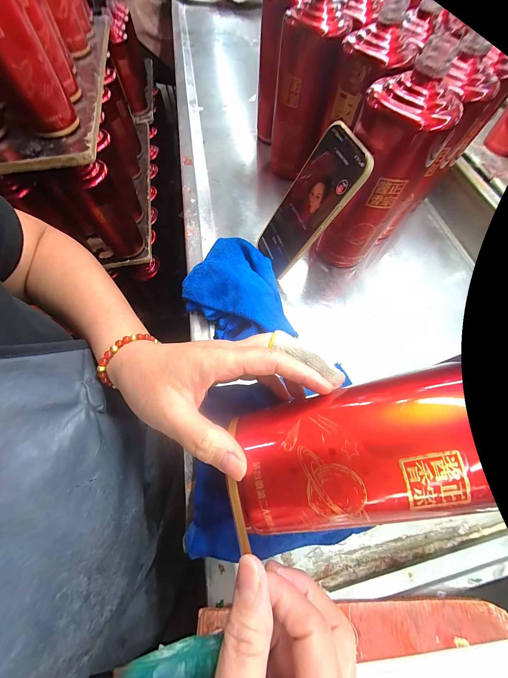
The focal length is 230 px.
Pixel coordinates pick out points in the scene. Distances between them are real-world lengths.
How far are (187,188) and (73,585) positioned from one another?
1.546 ft

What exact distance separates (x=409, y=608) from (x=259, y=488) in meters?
0.176

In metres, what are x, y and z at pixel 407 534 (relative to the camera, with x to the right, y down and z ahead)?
(0.138, 0.176, 0.208)

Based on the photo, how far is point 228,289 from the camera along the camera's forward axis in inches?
10.28

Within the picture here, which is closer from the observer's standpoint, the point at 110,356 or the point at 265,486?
the point at 265,486

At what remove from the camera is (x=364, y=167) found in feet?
0.654

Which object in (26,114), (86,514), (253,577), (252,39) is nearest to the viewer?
(253,577)

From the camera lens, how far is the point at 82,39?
44.0cm

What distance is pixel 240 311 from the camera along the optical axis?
248 millimetres

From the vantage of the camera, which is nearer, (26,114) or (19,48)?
(19,48)

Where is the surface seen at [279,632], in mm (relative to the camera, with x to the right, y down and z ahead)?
(14, 169, 133)

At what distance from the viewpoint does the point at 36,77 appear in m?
0.299

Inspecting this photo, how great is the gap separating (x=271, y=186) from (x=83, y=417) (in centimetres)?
43.0

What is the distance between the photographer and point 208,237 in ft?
1.145

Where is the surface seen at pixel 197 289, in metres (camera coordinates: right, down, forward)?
(-0.068, -0.059, 0.276)

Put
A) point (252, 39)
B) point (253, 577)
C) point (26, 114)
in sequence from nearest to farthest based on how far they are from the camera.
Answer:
point (253, 577) < point (26, 114) < point (252, 39)

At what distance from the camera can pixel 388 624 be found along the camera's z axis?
0.175 m

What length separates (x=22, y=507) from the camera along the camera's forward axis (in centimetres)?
12.3

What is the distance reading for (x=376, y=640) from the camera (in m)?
0.171

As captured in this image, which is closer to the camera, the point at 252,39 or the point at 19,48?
the point at 19,48

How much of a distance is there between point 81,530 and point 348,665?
0.168 m

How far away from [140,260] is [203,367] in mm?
492

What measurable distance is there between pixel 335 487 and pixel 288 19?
1.576 feet
